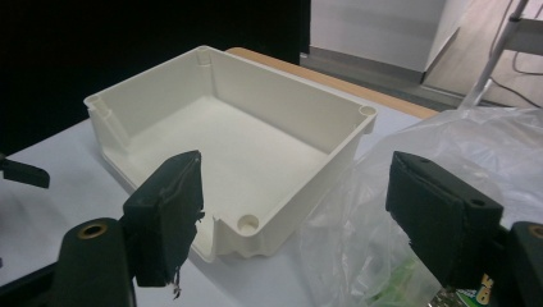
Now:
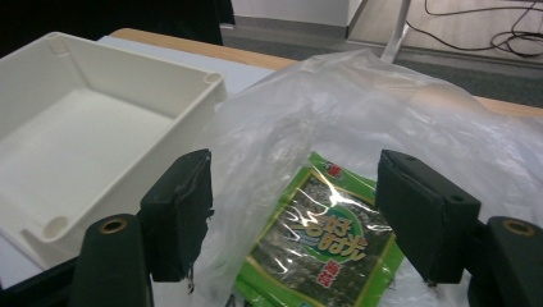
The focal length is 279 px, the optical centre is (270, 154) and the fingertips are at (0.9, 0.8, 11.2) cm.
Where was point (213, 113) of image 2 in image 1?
[359, 143]
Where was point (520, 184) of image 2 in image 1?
out of view
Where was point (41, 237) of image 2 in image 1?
[237, 230]
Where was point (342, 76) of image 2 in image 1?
[507, 130]
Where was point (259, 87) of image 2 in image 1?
[420, 128]
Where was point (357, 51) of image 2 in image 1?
[523, 109]
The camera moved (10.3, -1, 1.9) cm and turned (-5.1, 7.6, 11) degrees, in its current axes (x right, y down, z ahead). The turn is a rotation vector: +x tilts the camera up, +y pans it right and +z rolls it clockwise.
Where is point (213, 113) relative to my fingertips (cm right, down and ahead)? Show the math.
Match in image 1: (359, 143)
Lens distortion: small
Without the rotation = (359, 143) rotated by (5.1, -7.6, -11) degrees = (315, 106)
Parallax in x = 315 - 213 = 102 px
Pixels from centre = 315 - 270 = 45 px
Depth = (focal length × move right - pixels from centre × move ahead) / parallax = (279 × 10.3 - 45 × 1.9) / 102 = (2873.7 - 85.5) / 102 = 2788.2 / 102 = 27.3 cm
Right of the camera = (x - centre x) × depth / focal length = (213 - 270) × 27.3 / 279 = -5.6 cm
Down from the camera = (y - centre y) × depth / focal length = (113 - 154) × 27.3 / 279 = -4.0 cm
Offset = (right, down, depth) - fingertips = (-5.6, -4.0, 27.3) - (0.9, 0.8, 11.2) = (-6.5, -4.8, 16.1) cm
If I closed now, would that point be between the fingertips? no
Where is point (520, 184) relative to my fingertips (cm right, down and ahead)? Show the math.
Match in image 1: out of view, so can't triangulate
Depth ≈ 19.5 cm
Right of the camera ≈ 17.7 cm
Down from the camera ≈ 2.2 cm
Offset = (right, down, depth) - fingertips = (17.7, 2.2, 19.5) - (0.9, 0.8, 11.2) = (16.8, 1.4, 8.3) cm
If I closed now, would that point be between the fingertips? no
